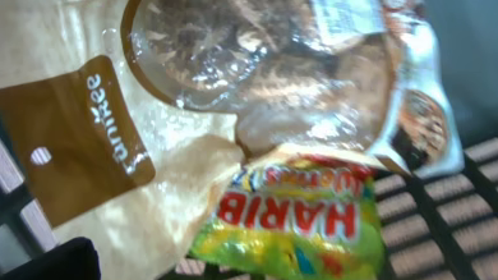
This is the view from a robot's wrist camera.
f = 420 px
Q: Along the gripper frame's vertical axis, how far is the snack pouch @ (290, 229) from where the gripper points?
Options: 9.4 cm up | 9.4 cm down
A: 9.4 cm down
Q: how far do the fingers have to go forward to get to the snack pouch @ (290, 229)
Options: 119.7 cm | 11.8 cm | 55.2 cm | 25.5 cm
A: 11.8 cm
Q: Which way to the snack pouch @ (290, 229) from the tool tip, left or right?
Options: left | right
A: left
